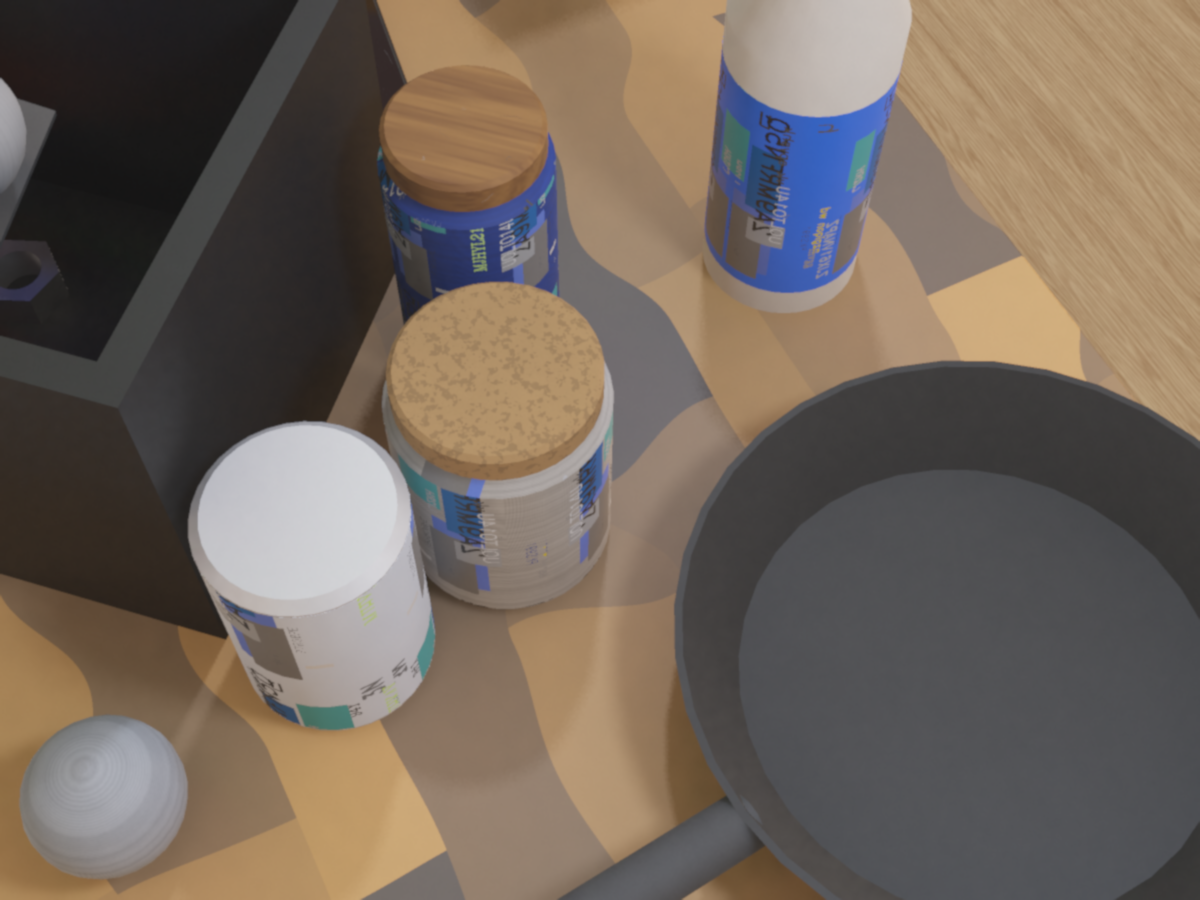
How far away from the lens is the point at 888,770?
60.2 cm

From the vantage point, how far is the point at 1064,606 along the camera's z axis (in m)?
0.64

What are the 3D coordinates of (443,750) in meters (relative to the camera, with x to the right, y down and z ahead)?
(-0.059, 0.113, 0.609)

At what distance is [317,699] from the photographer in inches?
22.90

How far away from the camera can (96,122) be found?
2.274 feet

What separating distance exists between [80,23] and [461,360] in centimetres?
22.4

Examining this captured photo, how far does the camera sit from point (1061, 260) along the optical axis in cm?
186.1

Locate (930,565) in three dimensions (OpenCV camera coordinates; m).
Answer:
(0.132, 0.046, 0.646)

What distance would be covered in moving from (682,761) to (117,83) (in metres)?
0.36

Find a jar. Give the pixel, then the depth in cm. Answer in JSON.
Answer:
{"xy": [468, 184], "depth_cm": 57.5}

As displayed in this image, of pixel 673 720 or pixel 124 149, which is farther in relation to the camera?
pixel 124 149

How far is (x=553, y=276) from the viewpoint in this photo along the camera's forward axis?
65.2 centimetres

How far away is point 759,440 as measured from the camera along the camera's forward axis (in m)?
0.63

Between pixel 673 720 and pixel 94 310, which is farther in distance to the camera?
pixel 94 310

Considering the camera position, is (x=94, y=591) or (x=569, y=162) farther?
(x=569, y=162)

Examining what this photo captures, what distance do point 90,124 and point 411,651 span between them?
28.2 centimetres

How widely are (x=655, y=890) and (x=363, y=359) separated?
27.7 centimetres

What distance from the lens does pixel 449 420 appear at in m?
0.55

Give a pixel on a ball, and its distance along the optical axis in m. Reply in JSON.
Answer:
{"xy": [103, 797], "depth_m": 0.543}
